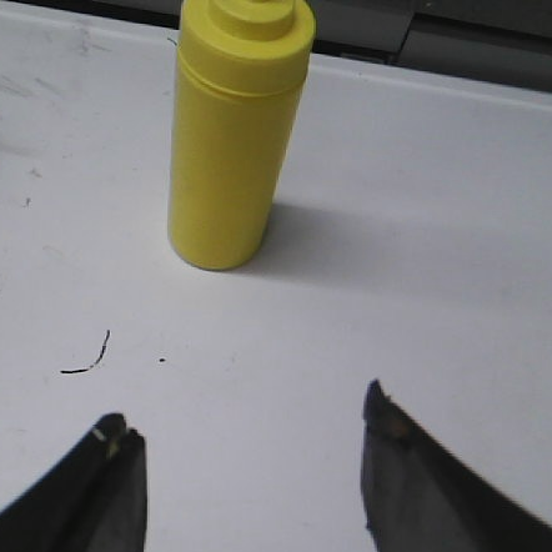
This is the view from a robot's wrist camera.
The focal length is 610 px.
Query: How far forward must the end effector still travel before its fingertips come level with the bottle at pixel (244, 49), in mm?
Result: 180
